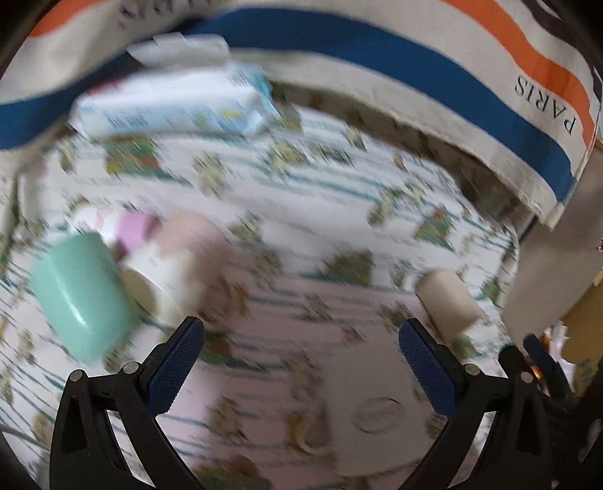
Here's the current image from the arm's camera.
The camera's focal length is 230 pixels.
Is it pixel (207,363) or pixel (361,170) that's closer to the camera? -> pixel (207,363)
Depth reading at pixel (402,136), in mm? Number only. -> 349
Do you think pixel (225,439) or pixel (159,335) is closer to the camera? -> pixel (225,439)
